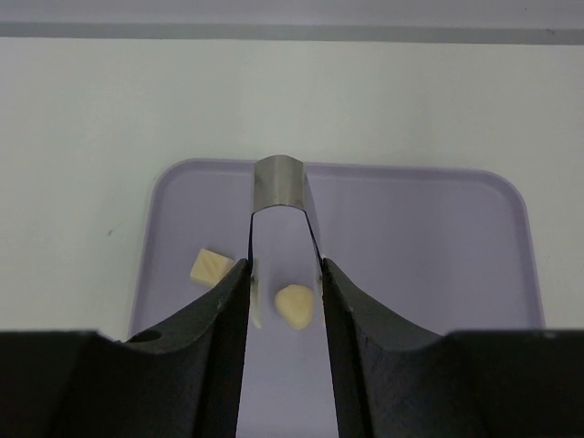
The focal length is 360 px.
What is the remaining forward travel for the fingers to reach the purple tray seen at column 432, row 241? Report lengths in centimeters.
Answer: ~9.4 centimeters
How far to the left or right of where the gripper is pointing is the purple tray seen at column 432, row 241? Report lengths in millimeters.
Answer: right by 119 millimeters
